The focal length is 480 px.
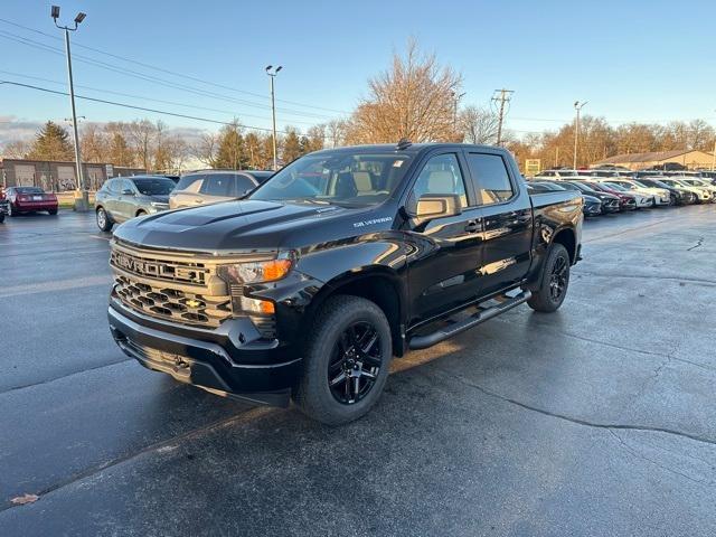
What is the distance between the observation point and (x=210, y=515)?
2514mm

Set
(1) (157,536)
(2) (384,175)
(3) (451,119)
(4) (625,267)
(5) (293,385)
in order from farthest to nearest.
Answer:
(3) (451,119), (4) (625,267), (2) (384,175), (5) (293,385), (1) (157,536)

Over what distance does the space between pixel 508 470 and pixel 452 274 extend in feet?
5.52

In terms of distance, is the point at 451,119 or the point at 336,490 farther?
the point at 451,119

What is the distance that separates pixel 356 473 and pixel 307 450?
409mm

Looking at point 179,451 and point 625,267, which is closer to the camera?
point 179,451

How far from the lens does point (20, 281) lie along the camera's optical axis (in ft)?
26.6

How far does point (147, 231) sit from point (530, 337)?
4.03 meters

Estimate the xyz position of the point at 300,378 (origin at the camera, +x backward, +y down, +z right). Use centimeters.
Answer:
(-309, 70, -37)

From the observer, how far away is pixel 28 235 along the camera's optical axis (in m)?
14.9

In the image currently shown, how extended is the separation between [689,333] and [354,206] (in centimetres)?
437

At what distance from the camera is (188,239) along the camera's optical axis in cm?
302

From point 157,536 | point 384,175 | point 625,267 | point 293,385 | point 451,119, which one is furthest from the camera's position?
point 451,119

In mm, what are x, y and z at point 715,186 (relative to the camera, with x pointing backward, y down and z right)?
(-33562, -5695, 24757)

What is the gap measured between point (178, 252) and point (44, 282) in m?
6.44

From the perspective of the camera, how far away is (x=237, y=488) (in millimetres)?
2729

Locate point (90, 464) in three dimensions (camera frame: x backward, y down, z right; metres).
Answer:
(-2.91, 1.18, -1.61)

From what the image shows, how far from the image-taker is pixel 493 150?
16.7 feet

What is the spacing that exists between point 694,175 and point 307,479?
5634 cm

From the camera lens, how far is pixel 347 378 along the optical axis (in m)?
3.39

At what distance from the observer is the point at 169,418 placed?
348 cm

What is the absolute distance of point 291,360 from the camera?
2.95 metres

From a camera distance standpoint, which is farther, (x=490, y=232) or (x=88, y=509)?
(x=490, y=232)
